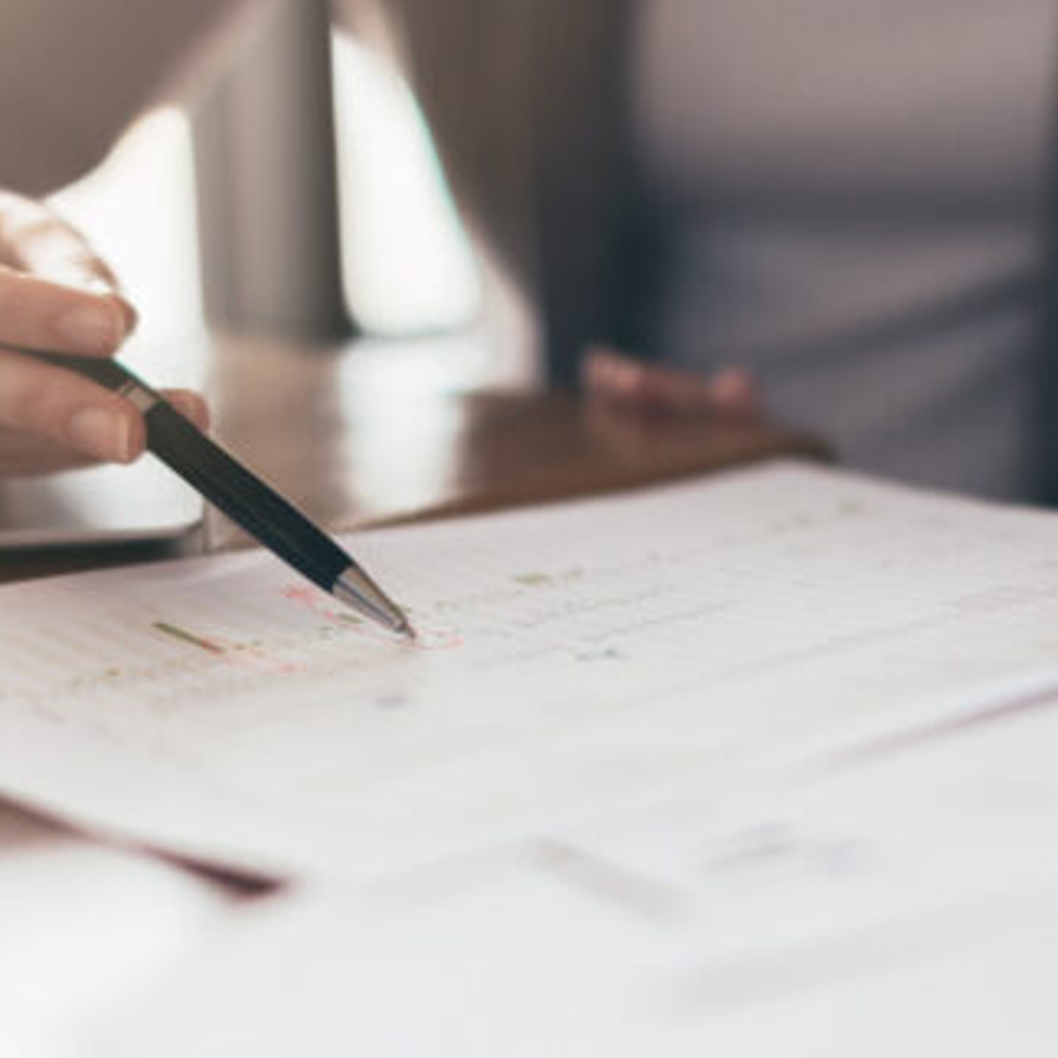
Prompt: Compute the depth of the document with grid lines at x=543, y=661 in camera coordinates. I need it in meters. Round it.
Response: 0.42 m.

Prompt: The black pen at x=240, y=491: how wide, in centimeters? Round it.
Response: 1 cm.

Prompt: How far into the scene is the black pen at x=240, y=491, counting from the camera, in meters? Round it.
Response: 0.46 m.

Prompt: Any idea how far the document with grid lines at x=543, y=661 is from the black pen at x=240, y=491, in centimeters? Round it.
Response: 8 cm.

